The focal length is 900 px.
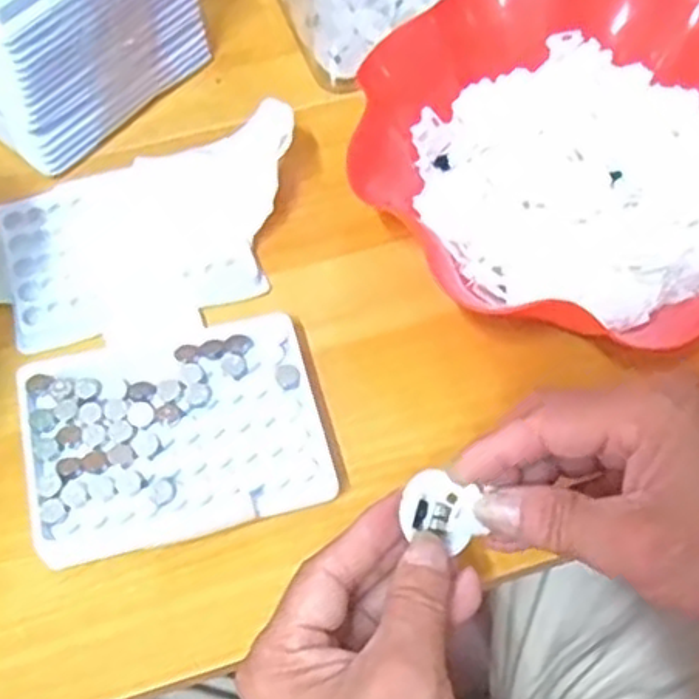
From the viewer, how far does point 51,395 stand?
407 millimetres

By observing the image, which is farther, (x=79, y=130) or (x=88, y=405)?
(x=79, y=130)

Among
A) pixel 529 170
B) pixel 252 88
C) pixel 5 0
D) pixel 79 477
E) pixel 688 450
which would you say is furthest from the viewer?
pixel 252 88

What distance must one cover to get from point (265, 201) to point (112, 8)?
12.5cm

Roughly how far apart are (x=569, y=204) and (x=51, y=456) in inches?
11.15

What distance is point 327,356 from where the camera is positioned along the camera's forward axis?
45.7cm

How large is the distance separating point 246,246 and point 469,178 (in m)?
0.12

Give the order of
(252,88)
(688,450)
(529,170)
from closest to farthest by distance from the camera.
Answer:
(688,450) → (529,170) → (252,88)

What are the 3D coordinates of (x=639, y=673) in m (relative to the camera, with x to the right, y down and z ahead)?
(0.144, 0.162, 0.444)

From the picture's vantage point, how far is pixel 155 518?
0.38 metres

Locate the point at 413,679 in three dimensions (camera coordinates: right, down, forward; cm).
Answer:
(2.0, 10.5, 27.8)

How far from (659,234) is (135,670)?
1.037ft

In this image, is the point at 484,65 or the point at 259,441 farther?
the point at 484,65

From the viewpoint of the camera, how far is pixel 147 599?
14.81 inches

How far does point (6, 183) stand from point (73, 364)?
0.15 metres

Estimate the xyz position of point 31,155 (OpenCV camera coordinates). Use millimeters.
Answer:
(-176, -106, 501)

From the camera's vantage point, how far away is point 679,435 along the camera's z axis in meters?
0.30

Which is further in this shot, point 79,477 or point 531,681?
point 531,681

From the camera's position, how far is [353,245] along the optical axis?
49.0cm

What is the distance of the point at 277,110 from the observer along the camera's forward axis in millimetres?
485

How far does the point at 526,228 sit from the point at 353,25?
170 millimetres

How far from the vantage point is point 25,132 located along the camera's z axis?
48.9 centimetres

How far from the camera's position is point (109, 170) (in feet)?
1.62
